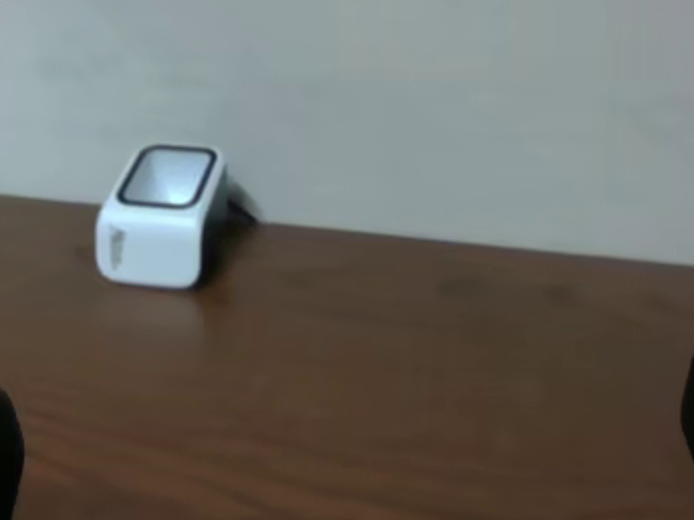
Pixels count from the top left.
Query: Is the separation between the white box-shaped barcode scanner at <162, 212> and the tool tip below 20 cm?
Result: no
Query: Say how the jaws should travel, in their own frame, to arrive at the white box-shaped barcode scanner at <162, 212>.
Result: left by 13.5 cm / down by 16.3 cm / forward by 39.1 cm
